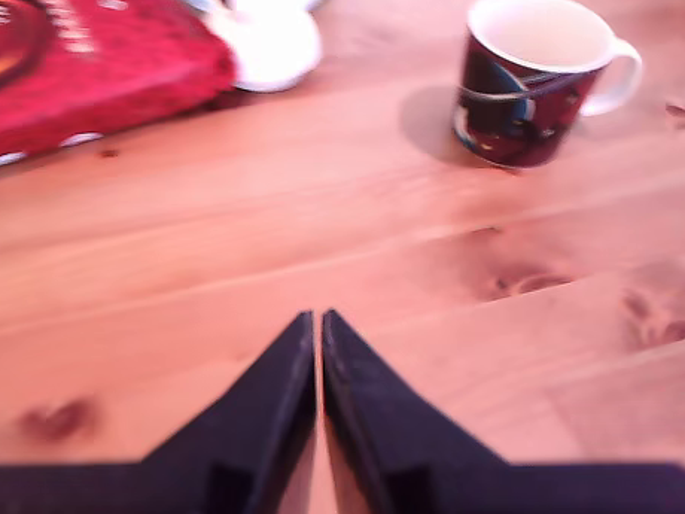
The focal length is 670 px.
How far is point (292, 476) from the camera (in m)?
0.090
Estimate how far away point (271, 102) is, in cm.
45.2
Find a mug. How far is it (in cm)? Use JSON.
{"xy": [529, 76], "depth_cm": 36.5}
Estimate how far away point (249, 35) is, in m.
0.431
